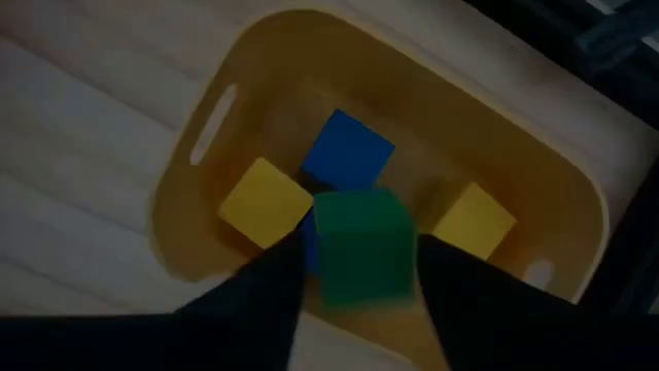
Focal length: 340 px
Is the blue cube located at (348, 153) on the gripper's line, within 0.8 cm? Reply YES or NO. NO.
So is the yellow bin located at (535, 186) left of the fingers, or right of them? Right.
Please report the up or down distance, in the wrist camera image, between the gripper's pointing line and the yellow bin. 0.6 cm up.
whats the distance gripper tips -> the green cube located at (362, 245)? 0.3 cm.
